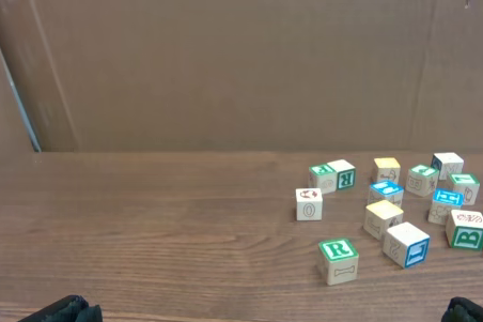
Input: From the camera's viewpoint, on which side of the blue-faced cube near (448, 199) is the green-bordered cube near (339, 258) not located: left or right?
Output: right
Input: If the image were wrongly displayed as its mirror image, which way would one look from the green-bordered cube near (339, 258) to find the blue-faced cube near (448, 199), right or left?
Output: left
